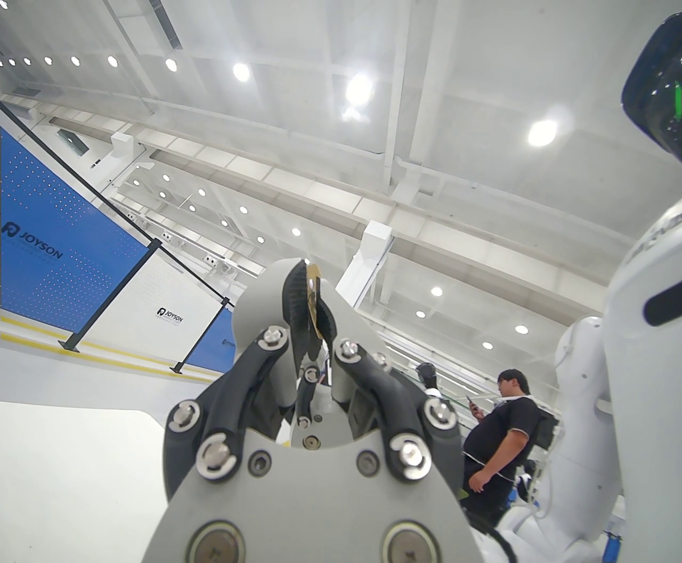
**What's the distance to the key at (x=313, y=293) from the camera position?**
about 0.14 metres

**What's the camera depth reading for pixel (x=523, y=245)?**
about 3.95 metres

**What is the distance between the camera and pixel (x=571, y=111)?**
about 2.37 metres

**Which one is more in the foreground, pixel (x=279, y=456) or pixel (x=459, y=170)?**
pixel (x=279, y=456)

**How far away does pixel (x=517, y=252) sit from the point where this was shot?**
about 4.00 metres

**Estimate the real-world distance between the key at (x=313, y=293) and pixel (x=523, y=245).**
about 5.03 metres

